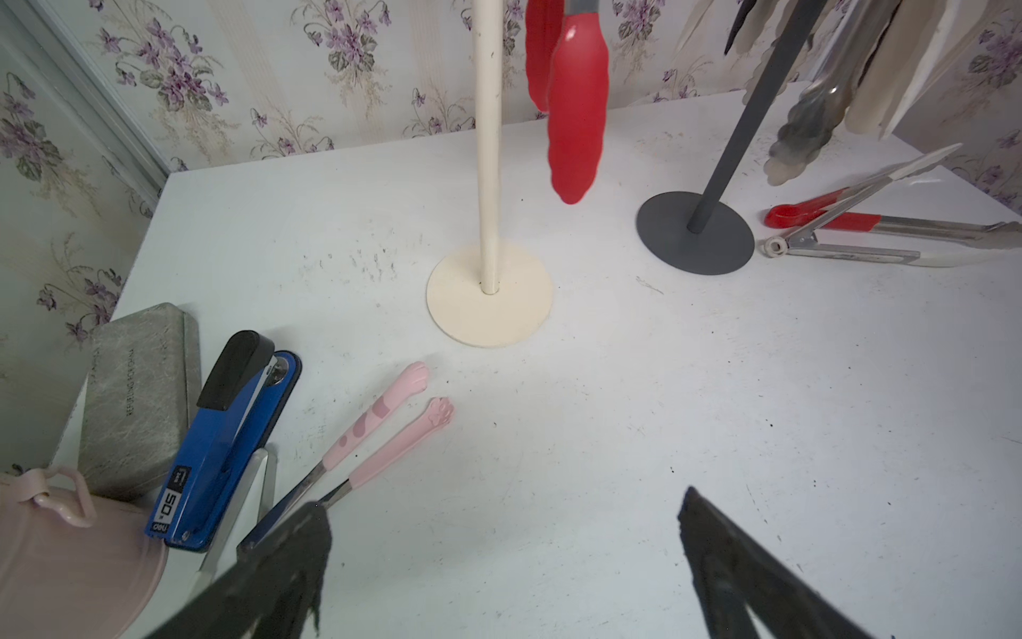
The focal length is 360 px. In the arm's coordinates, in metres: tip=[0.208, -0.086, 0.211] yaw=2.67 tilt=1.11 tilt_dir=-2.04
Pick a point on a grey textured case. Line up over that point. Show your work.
Grey textured case: at (143, 389)
Where the gripper would land: (507, 570)
Error right in the image ≈ -0.302 m
Error up in the image ≈ 0.115 m
Image right, in the arm's axes = (cos(yaw), sin(yaw)) = (cos(2.67), sin(2.67)) = (-0.891, 0.454)
Image up, in the arm's axes = (-sin(yaw), cos(yaw)) = (-0.454, -0.891)
Move = error right × image right + error up × image up = -0.302 × (-0.891, 0.454) + 0.115 × (-0.454, -0.891) = (0.217, -0.240) m
Target = tip + move = (0.208, -0.086) + (0.217, -0.240) = (0.425, -0.326) m
Distance to move = √(0.217² + (-0.240)²) = 0.324 m
Already lined up (within 0.02 m)? 0.324 ≥ 0.02, so no
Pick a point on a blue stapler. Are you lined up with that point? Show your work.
Blue stapler: at (253, 376)
Where the gripper would land: (507, 570)
Error right in the image ≈ -0.210 m
Error up in the image ≈ 0.123 m
Image right, in the arm's axes = (cos(yaw), sin(yaw)) = (cos(2.67), sin(2.67)) = (-0.891, 0.454)
Image up, in the arm's axes = (-sin(yaw), cos(yaw)) = (-0.454, -0.891)
Move = error right × image right + error up × image up = -0.210 × (-0.891, 0.454) + 0.123 × (-0.454, -0.891) = (0.131, -0.205) m
Target = tip + move = (0.208, -0.086) + (0.131, -0.205) = (0.339, -0.291) m
Distance to move = √(0.131² + (-0.205)²) = 0.243 m
Lined up (within 0.02 m)? 0.243 ≥ 0.02, so no
